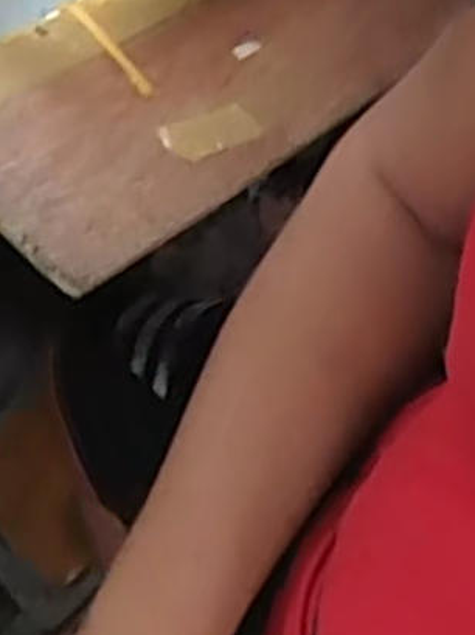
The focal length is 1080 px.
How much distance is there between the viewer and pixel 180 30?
0.581m

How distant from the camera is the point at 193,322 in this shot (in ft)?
2.333

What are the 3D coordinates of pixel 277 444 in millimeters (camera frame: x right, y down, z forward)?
(16, 51, 452)

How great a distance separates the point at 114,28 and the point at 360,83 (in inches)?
5.35

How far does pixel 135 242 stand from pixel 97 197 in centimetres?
3.1

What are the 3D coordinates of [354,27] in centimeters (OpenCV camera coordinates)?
(6.7, -16.4, 60.5)

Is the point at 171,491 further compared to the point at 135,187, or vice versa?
the point at 135,187

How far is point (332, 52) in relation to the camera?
1.946ft

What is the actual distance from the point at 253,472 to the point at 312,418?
0.107ft

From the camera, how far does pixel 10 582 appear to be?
1.078 meters

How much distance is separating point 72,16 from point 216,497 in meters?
0.272

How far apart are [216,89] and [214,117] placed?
0.066 feet

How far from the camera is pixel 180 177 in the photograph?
1.698ft

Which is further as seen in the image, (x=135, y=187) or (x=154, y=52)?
(x=154, y=52)

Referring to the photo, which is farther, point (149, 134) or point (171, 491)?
point (149, 134)

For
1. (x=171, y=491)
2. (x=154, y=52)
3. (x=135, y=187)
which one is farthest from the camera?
(x=154, y=52)

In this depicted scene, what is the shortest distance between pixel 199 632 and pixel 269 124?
249mm

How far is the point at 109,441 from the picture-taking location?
696mm

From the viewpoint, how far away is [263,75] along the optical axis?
573 mm

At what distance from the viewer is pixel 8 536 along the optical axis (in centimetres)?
109.7

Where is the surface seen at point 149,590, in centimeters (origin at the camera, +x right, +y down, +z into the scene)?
(-3.5, 10.6, 43.7)

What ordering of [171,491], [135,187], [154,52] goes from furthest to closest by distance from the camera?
[154,52] → [135,187] → [171,491]

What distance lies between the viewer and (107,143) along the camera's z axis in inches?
20.55
